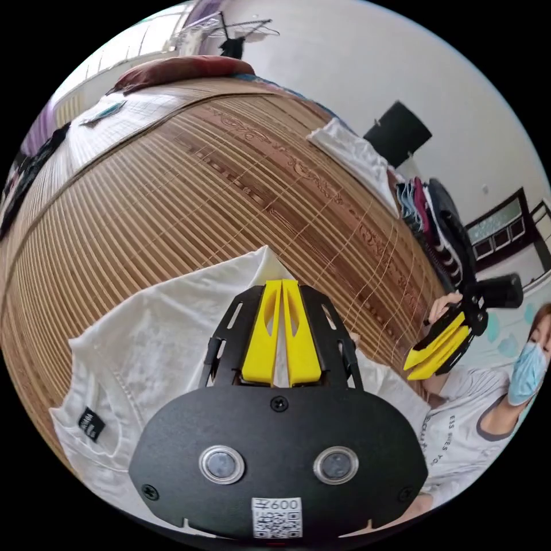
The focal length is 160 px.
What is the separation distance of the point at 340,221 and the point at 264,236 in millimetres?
150

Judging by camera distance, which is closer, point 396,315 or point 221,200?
point 221,200

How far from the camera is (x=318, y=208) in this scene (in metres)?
0.276

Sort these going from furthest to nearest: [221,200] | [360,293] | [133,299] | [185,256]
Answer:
[360,293] > [221,200] > [185,256] > [133,299]

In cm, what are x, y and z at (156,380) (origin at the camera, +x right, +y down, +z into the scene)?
(-14.4, 12.1, 13.8)

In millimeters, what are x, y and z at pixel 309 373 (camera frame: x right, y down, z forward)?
(14, 41, 63)

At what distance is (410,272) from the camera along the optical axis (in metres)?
0.340

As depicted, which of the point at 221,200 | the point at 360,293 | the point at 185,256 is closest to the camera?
the point at 185,256

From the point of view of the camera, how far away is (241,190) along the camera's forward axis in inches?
9.90

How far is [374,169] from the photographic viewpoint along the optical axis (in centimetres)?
48.7

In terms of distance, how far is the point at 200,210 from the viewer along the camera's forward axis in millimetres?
221

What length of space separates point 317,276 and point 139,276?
0.266 meters

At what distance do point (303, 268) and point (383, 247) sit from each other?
21.0cm

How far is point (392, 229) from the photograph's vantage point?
345mm

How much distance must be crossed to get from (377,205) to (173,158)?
0.485 meters

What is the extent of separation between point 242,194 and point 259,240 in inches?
3.59

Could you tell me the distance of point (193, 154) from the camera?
233 mm

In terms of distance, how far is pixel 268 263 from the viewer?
0.225 metres

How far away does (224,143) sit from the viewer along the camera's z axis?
0.806 feet

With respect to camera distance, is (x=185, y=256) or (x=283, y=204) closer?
(x=185, y=256)

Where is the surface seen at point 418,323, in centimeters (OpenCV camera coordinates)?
(39.3, 12.3, 33.7)

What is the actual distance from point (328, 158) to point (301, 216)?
0.221 metres

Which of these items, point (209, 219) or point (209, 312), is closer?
point (209, 312)
